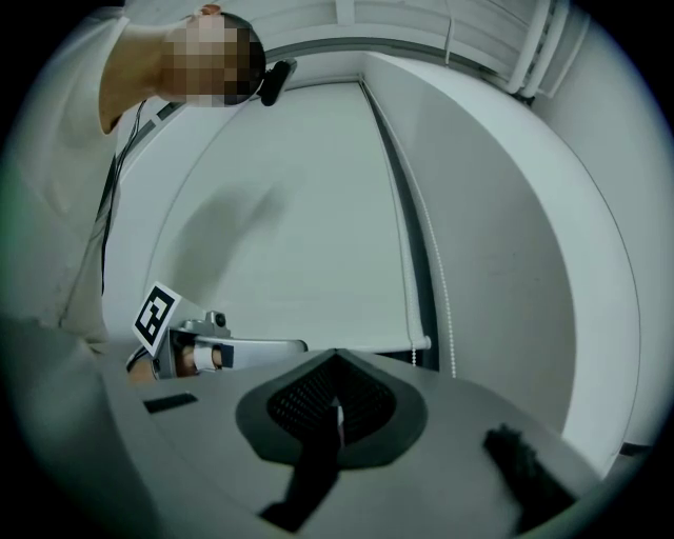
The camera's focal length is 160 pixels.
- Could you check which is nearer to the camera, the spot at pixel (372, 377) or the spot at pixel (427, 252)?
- the spot at pixel (372, 377)
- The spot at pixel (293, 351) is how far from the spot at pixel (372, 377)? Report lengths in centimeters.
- 8.9 cm
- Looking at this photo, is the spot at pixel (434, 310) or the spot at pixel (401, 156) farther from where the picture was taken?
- the spot at pixel (401, 156)
